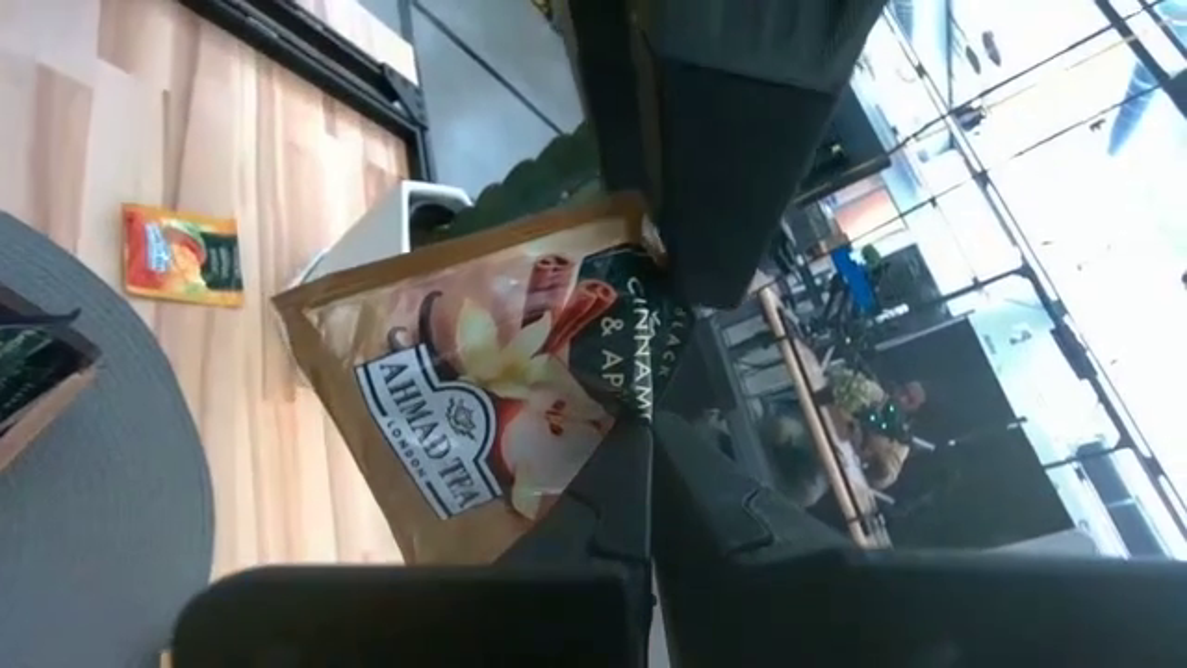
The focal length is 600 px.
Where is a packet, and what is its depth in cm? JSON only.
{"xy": [472, 342], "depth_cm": 11.0}
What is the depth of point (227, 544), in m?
0.362
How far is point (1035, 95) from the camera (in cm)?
333.6
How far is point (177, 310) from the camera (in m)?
0.390
